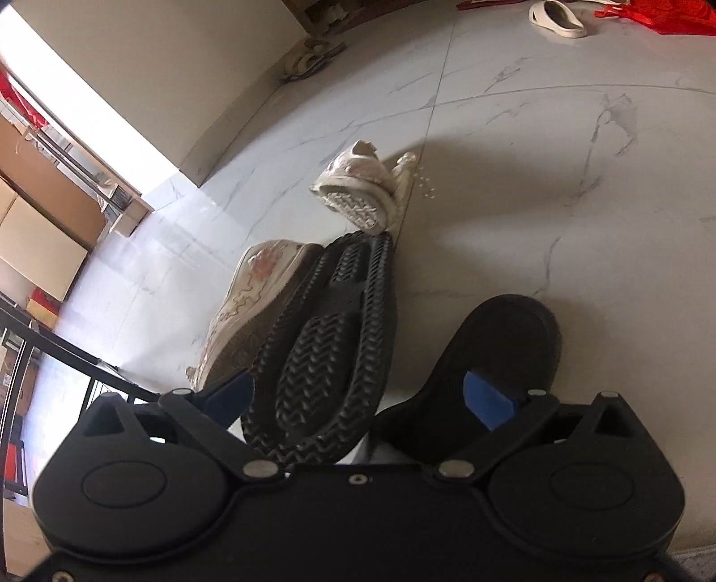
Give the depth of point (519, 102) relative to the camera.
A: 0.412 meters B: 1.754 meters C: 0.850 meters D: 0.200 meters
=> A: 0.412 meters
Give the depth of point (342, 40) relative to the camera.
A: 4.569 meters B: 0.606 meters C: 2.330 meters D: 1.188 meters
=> D: 1.188 meters
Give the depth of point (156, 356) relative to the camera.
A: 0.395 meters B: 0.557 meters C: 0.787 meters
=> B: 0.557 meters
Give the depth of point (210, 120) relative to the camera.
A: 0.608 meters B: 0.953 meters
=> B: 0.953 meters
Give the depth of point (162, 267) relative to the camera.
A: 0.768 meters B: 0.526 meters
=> A: 0.768 meters
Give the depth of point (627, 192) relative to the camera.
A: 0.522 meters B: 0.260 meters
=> B: 0.260 meters
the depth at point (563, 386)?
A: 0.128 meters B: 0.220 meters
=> B: 0.220 meters
